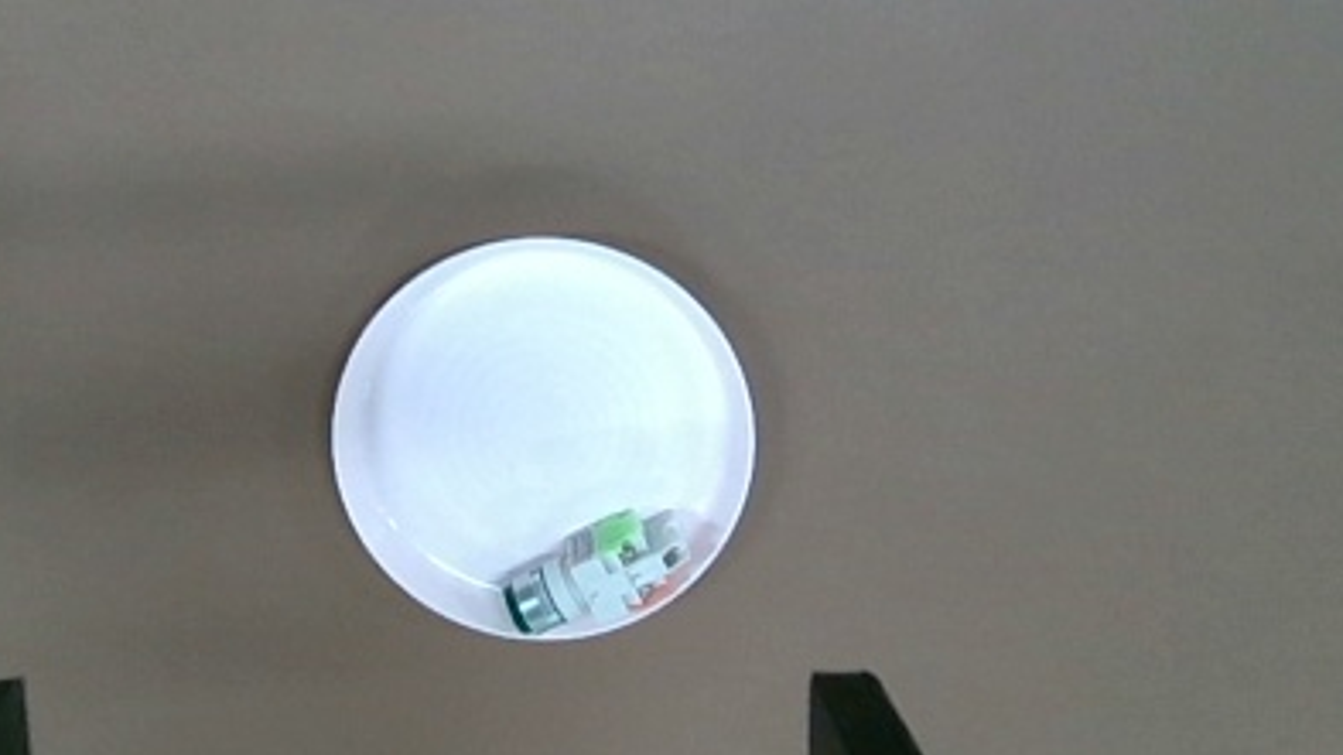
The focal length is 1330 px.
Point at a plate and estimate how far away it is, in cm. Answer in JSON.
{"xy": [541, 387], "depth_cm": 58.8}
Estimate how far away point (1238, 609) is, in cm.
60.0
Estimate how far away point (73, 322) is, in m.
0.595
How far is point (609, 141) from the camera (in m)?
0.573
